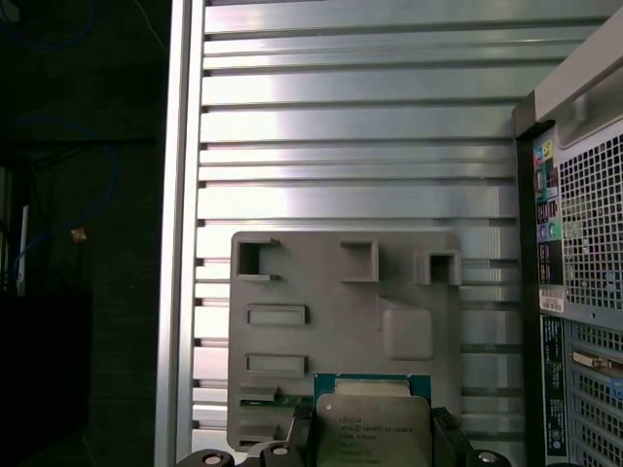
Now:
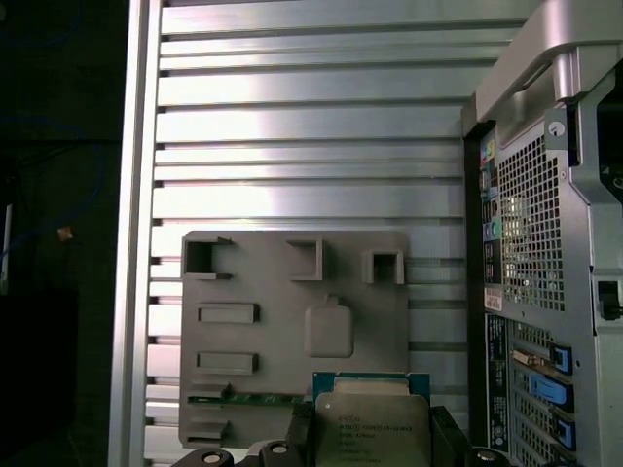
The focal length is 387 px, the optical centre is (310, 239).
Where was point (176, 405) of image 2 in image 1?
[224, 408]
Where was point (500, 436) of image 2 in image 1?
[558, 439]
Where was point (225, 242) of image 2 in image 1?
[274, 243]
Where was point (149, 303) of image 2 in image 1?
[194, 304]
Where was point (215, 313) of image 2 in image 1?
[265, 315]
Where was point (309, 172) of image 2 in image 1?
[356, 173]
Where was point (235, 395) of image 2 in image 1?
[286, 398]
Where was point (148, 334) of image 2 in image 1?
[194, 336]
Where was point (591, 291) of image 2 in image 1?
out of view
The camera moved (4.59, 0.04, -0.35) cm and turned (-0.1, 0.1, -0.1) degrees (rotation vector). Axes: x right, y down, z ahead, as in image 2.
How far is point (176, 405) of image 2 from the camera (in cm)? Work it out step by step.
Match in image 1: (224, 408)
Lens distortion: small
Without the rotation = (224, 408) rotated by (0.1, -0.1, 0.1) degrees = (223, 407)
Parallax in x = 223 - 176 = 47 px
Pixels from centre = 223 - 310 = -87 px
Depth = (focal length × move right - pixels from centre × move ahead) / parallax = (387 × 4.59 - (-87) × (-0.35)) / 47 = (1776.33 - 30.45) / 47 = 1745.88 / 47 = 37.1 cm
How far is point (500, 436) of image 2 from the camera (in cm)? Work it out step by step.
Match in image 1: (558, 439)
Lens distortion: small
Without the rotation = (558, 439) rotated by (0.1, -0.1, 0.1) degrees = (556, 438)
Parallax in x = 556 - 500 = 56 px
Pixels from centre = 556 - 310 = 246 px
Depth = (focal length × move right - pixels from centre × move ahead) / parallax = (387 × 4.59 - 246 × (-0.35)) / 56 = (1776.33 - (-86.1)) / 56 = 1862.43 / 56 = 33.3 cm
